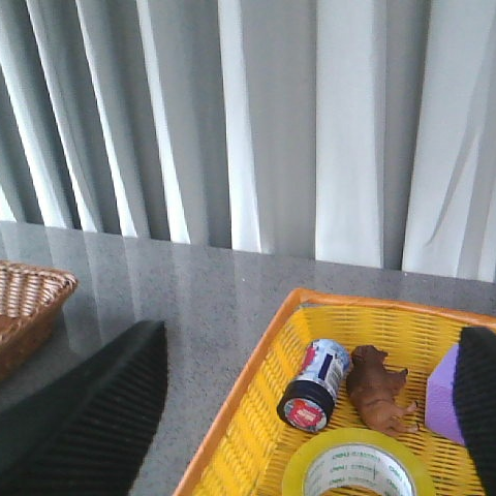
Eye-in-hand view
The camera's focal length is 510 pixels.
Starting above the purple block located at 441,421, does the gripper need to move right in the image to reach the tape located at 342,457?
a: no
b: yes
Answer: a
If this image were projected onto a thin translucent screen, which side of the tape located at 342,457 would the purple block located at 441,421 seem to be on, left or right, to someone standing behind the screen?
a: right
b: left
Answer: b
